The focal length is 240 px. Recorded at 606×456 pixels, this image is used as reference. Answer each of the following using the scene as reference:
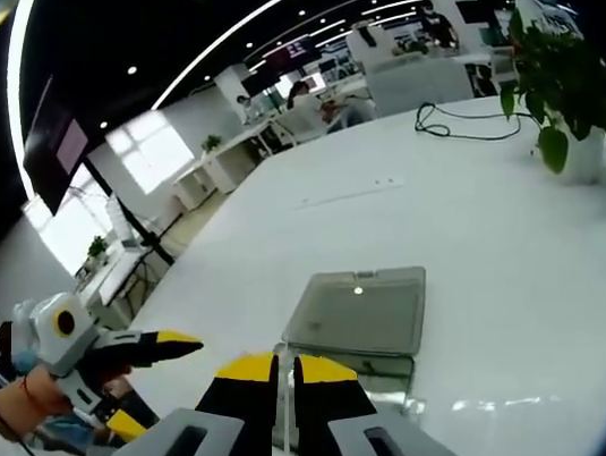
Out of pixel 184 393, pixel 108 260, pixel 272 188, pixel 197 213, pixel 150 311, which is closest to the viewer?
pixel 184 393

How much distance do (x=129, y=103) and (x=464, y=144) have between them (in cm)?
560.2

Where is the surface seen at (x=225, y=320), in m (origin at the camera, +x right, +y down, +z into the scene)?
(-0.143, 0.172, 0.408)

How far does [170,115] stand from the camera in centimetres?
472.1

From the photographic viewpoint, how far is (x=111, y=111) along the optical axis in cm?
323.0

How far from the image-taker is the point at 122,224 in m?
0.714

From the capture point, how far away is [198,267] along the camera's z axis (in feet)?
2.120

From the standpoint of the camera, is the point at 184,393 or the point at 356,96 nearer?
the point at 184,393

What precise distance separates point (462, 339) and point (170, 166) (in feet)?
18.573

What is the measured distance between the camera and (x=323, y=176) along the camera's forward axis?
2.334 ft

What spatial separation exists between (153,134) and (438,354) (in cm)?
593.3

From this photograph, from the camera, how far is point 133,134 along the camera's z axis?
4.013m

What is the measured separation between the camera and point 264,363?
0.088 metres

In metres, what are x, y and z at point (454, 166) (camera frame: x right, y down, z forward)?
(0.335, -0.142, 0.441)

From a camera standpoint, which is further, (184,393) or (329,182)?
(329,182)

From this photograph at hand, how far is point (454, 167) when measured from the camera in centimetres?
43.6

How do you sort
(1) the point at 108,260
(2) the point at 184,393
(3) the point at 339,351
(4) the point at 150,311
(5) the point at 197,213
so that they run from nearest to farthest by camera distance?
(3) the point at 339,351, (2) the point at 184,393, (4) the point at 150,311, (1) the point at 108,260, (5) the point at 197,213

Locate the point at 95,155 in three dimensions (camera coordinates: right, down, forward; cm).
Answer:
(-413.5, -159.7, 334.6)

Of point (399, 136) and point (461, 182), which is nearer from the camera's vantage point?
point (461, 182)

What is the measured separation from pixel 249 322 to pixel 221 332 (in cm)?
6.4

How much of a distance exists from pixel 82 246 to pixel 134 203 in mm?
1422

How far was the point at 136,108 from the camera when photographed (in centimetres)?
392.2

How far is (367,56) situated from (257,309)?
7.223 feet
